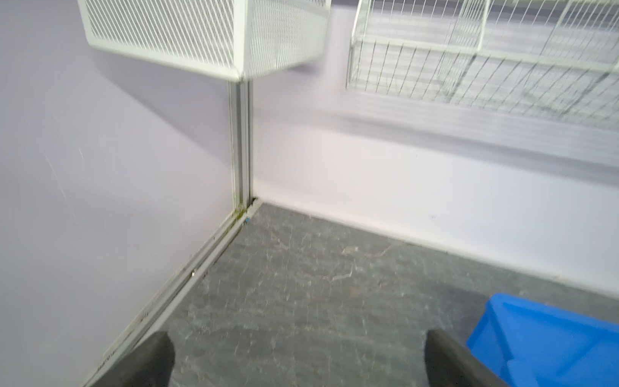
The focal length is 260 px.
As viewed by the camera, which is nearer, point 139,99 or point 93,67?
point 93,67

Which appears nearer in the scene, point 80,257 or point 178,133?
point 80,257

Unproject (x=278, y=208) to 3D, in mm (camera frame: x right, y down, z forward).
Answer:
(-69, 32, 551)

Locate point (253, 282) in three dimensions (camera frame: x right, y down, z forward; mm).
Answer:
(-87, 128, 386)

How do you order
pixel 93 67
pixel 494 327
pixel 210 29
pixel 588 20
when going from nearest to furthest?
pixel 210 29, pixel 93 67, pixel 494 327, pixel 588 20

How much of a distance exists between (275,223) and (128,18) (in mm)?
377

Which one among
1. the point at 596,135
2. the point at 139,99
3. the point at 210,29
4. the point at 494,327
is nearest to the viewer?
the point at 210,29

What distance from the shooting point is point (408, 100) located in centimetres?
44.7

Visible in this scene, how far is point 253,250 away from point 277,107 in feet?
0.85

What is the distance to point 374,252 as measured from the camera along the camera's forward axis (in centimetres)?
47.8

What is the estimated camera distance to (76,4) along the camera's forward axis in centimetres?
21.3

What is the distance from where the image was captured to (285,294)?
0.38m

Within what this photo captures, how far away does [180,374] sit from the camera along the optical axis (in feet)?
0.89

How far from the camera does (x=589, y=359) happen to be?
301 millimetres

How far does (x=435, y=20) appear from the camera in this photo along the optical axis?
15.19 inches

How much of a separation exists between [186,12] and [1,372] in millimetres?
325

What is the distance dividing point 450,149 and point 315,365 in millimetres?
386

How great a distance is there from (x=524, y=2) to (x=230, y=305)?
1.719 feet

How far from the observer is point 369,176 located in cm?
51.4

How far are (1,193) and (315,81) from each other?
421 millimetres

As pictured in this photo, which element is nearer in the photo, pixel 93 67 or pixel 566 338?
pixel 93 67

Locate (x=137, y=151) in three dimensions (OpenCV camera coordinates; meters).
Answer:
(-0.211, -0.048, 0.302)

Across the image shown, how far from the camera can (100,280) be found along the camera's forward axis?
0.28 meters
